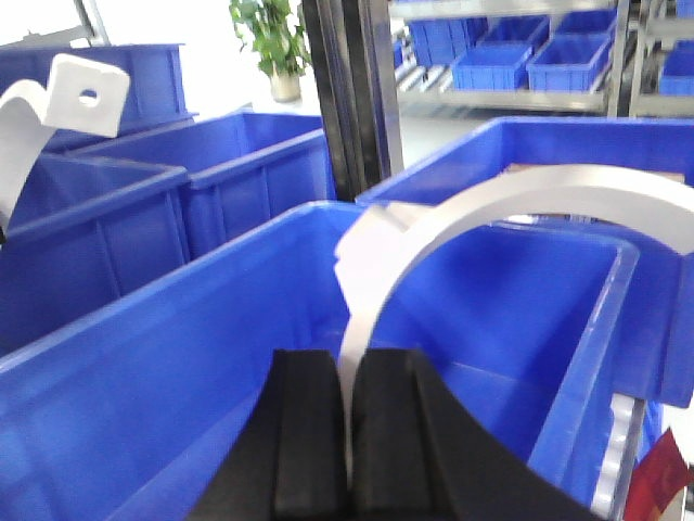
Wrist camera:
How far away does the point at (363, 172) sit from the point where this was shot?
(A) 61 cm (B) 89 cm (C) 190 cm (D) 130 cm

(B) 89 cm

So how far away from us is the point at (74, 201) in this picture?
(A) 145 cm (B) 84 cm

(B) 84 cm

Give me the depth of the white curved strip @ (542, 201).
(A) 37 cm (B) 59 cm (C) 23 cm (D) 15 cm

(D) 15 cm

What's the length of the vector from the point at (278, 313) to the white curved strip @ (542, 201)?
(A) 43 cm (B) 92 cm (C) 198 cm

(A) 43 cm

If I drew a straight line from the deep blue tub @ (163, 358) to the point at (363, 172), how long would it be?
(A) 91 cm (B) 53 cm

(B) 53 cm

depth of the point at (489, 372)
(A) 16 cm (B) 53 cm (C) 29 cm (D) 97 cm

(B) 53 cm

